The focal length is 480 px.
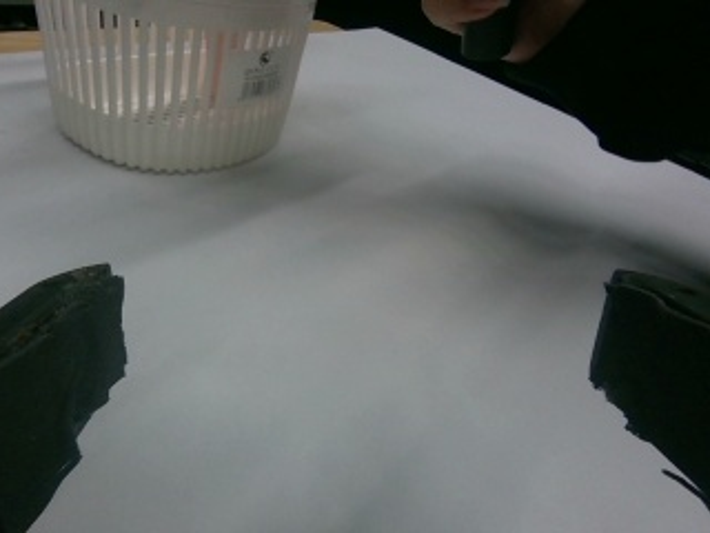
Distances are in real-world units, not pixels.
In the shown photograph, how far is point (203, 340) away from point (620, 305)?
15.1 cm

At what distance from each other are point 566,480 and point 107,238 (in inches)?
8.68

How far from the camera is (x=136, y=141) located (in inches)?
9.83

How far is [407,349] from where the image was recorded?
0.220 meters

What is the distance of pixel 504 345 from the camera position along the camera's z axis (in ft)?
0.792

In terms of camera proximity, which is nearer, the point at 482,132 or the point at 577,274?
the point at 577,274

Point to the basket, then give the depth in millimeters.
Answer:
[174, 89], 232 millimeters

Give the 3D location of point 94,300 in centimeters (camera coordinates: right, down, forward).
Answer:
(-4.0, 0.5, 7.0)

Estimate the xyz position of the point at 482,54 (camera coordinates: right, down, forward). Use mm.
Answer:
(66, -110, 257)

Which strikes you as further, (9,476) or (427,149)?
(427,149)

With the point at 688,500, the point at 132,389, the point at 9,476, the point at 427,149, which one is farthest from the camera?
the point at 427,149

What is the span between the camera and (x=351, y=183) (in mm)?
322

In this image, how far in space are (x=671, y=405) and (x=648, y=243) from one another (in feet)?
1.131

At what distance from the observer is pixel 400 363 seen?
213 millimetres

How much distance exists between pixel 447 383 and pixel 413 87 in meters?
0.385

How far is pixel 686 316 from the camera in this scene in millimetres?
75

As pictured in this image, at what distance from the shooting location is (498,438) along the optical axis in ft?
0.648

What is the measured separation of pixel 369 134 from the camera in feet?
1.281
